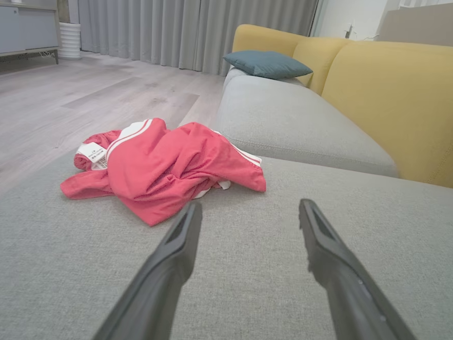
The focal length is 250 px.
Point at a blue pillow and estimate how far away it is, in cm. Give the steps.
Pixel: (270, 65)
Edge pixels: (229, 62), (307, 67)
Apparent size = √((307 - 229)² + (67 - 62)²) = 78 px
True size ≈ 54.5 cm
Depth = focal length × true size / apparent size = 250 × 54.5 / 78 = 174.7 cm
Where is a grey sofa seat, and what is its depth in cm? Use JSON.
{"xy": [277, 120], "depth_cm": 76.3}
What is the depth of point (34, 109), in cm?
140.2
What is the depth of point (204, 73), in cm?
347.8
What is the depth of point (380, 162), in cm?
71.8
